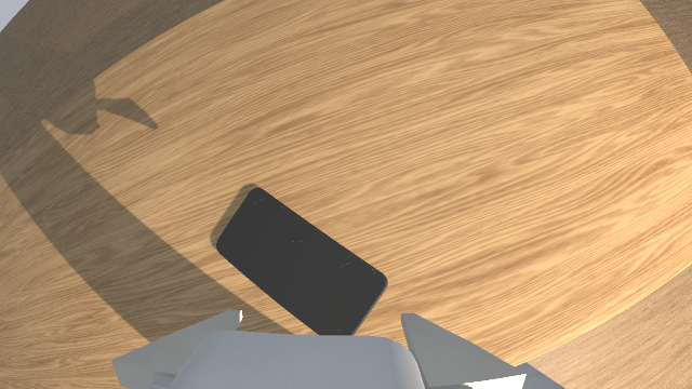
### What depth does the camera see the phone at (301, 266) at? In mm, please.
Close to 297 mm.

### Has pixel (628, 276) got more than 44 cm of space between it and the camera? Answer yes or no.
no

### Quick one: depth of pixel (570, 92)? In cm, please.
That's 30 cm.

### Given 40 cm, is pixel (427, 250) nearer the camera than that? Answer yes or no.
yes

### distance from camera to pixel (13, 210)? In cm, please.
That's 42 cm.

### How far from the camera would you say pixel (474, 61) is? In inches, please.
It's roughly 13 in from the lens.

